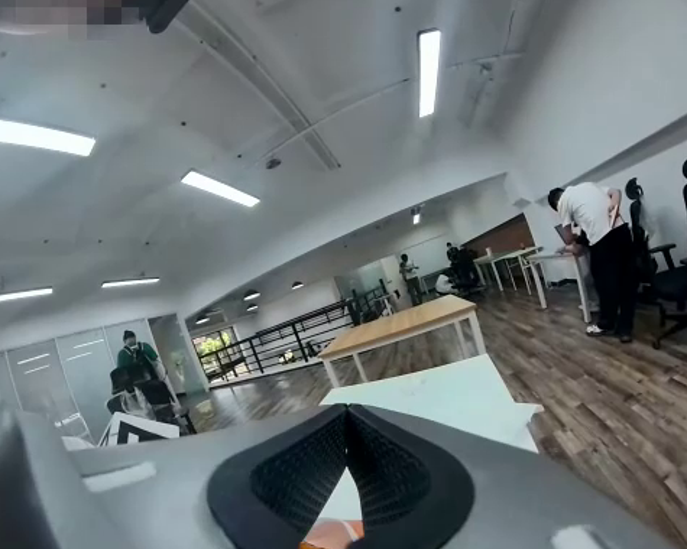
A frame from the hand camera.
From this vantage point, how far off is point 418,354 in metres?
Answer: 2.38 m.
How far from the camera would you say point 509,338 is in metres?
Answer: 1.75 m.
What's the camera's distance to point 210,195 in metres?
Answer: 3.00 m.
